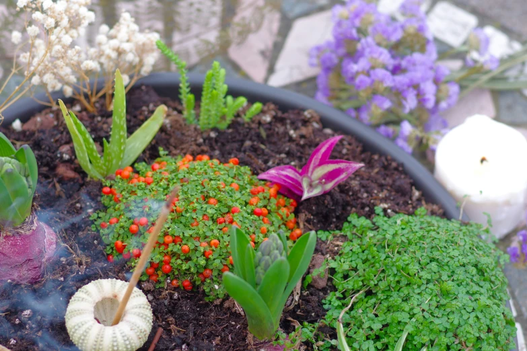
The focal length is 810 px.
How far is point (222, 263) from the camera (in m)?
0.536
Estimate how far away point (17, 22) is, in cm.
70.8
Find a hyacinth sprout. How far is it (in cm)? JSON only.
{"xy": [266, 276], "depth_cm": 46.6}
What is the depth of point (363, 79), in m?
0.692
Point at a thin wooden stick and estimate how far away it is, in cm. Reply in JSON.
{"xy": [145, 255], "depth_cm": 40.6}
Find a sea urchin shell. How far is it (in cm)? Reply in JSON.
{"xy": [101, 315], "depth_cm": 49.7}
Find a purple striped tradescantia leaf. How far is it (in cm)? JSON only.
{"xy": [313, 173], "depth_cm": 59.0}
